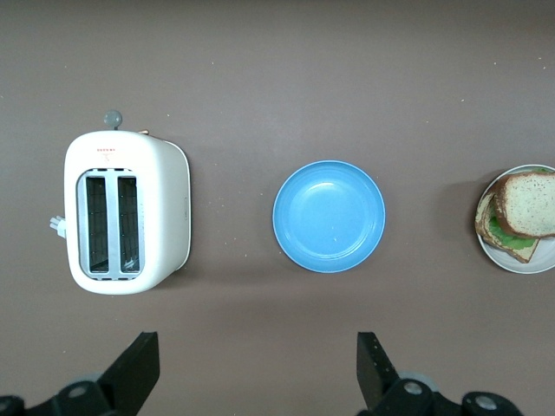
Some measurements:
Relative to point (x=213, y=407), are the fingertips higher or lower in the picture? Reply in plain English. The fingertips are higher in the picture.
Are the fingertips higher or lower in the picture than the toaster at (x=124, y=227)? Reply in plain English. In the picture, the fingertips appear lower than the toaster at (x=124, y=227).
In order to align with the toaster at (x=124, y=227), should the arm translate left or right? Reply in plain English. The lateral correction needed for the toaster at (x=124, y=227) is to the left.
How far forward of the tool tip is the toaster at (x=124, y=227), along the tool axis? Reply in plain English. Looking down the gripper's axis, the fingertips are behind the toaster at (x=124, y=227) by 30.3 centimetres.
